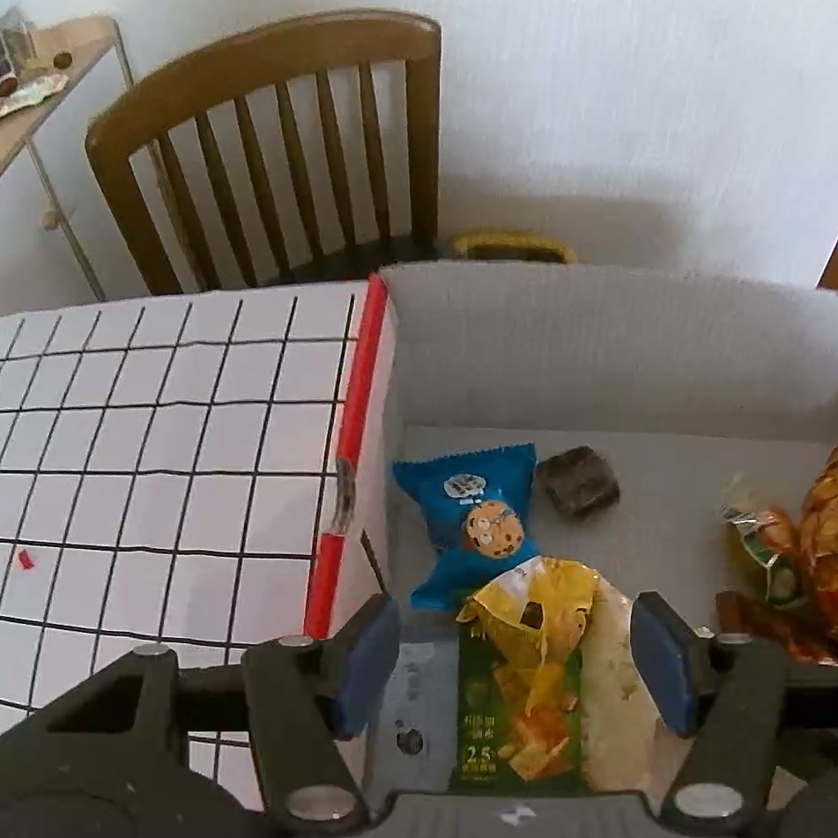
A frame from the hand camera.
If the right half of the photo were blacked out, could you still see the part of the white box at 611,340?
no
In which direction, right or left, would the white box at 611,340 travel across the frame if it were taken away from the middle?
right
